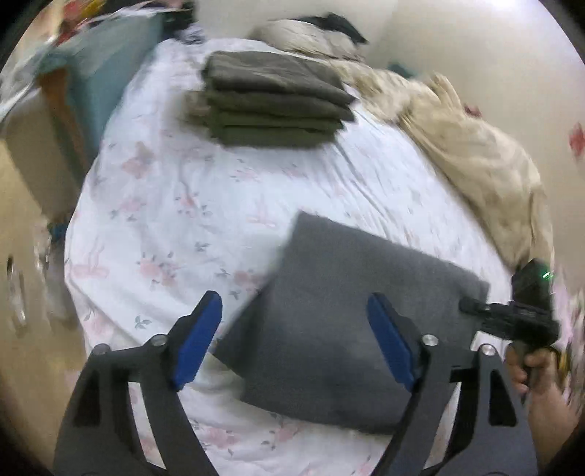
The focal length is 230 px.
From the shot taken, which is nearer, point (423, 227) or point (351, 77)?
point (423, 227)

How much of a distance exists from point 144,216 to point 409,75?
1.542 metres

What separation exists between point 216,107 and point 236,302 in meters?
0.301

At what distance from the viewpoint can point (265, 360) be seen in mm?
175

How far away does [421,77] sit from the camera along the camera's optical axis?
2.771 ft

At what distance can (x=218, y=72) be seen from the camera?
280mm

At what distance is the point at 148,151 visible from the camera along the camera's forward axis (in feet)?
0.950

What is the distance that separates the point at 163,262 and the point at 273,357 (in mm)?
166

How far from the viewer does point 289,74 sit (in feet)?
1.131

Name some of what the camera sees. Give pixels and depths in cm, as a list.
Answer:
- floral bedsheet (176, 205): 27.9 cm
- grey pants (340, 319): 19.8 cm

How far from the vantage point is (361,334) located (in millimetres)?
189

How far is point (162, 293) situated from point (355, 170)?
429mm

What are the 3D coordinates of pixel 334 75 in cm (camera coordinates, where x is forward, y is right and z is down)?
(41.7, 9.3, -36.4)

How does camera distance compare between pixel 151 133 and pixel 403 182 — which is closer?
pixel 151 133

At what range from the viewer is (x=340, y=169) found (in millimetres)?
455

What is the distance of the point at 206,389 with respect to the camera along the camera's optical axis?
18.1 cm

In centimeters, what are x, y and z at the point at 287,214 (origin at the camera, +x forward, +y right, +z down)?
(34.5, -1.0, -3.2)
